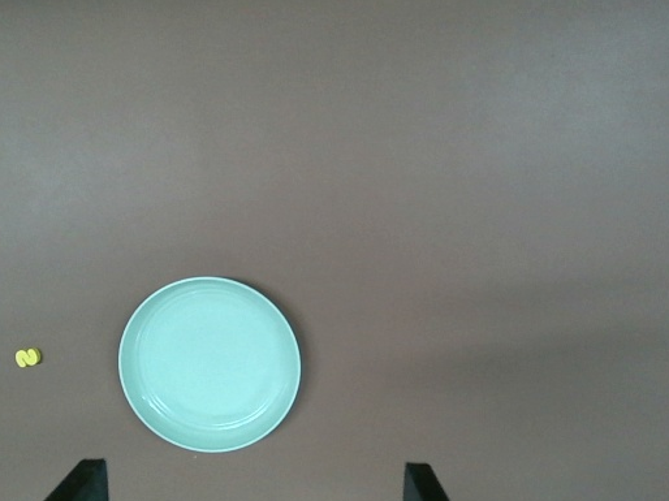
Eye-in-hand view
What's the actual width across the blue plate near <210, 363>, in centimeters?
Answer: 19.9 centimeters
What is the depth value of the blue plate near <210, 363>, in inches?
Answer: 22.4 inches
